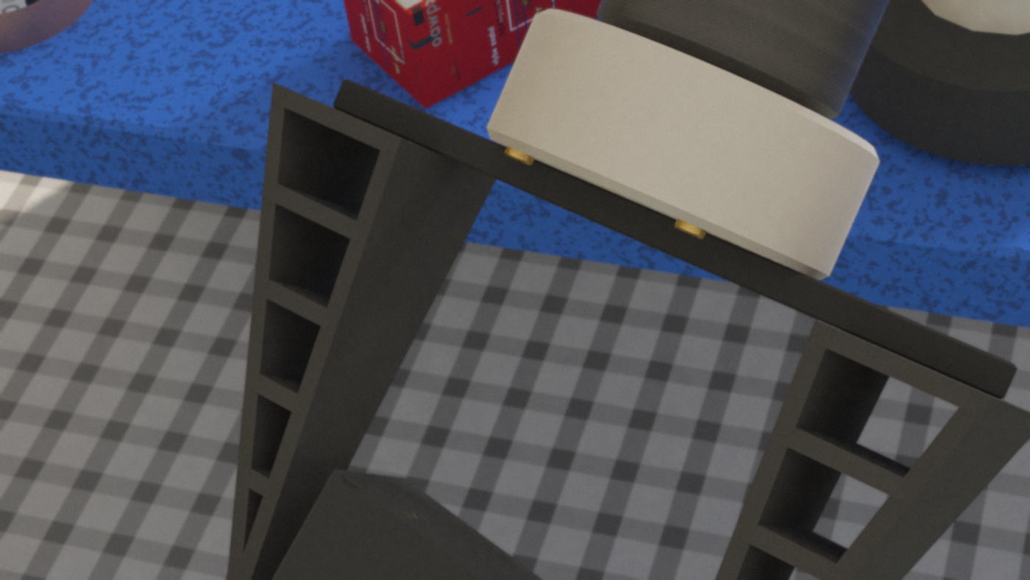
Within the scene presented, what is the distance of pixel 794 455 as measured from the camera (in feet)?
1.03

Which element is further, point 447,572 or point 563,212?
point 563,212

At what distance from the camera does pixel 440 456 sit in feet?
5.07

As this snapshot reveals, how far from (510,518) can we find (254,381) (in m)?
1.15

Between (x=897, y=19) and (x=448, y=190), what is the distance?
0.22 m

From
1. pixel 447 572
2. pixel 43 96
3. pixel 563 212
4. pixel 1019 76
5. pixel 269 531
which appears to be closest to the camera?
pixel 447 572

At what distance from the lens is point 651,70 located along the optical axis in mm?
312

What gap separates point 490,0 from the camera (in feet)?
1.91

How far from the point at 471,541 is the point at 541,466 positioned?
3.865 feet

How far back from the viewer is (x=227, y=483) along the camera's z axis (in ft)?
5.08

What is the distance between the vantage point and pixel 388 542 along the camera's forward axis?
34.2cm

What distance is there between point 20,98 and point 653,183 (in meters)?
0.35

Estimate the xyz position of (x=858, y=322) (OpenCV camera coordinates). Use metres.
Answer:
(0.055, 0.005, 0.319)

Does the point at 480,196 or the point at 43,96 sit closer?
the point at 480,196

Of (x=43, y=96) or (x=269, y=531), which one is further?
(x=43, y=96)

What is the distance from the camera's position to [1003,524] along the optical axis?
1.45 m

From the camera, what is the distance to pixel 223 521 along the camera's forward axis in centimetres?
152.3

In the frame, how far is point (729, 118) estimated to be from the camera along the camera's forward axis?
0.31 meters

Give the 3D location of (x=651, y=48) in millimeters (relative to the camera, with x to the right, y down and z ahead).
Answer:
(21, -38, 312)

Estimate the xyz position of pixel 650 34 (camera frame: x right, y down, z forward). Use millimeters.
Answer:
(22, -42, 324)

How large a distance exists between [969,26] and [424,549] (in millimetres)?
270

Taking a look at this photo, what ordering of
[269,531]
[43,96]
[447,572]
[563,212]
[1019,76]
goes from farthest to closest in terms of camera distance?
[43,96] > [563,212] > [1019,76] > [269,531] > [447,572]

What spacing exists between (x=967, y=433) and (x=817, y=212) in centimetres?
4.6
